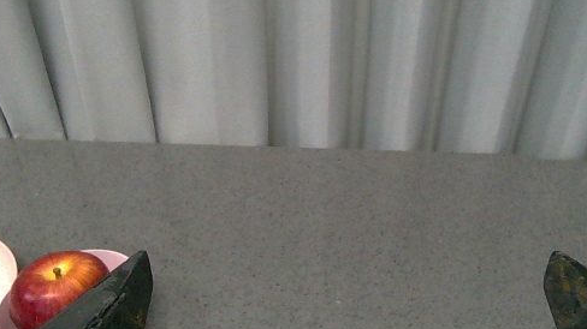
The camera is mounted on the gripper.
camera image wise should i go up or down to be aiming at the apple at [53, 286]
1) down
2) up
1) down
In this wrist-cam shot, is the apple at [53, 286] right of the fingers?
1) Yes
2) No
2) No
Along the approach vector, what's the offset from the TCP to the apple at [53, 286]?
1) 10.2 cm
2) 19.9 cm
2) 19.9 cm
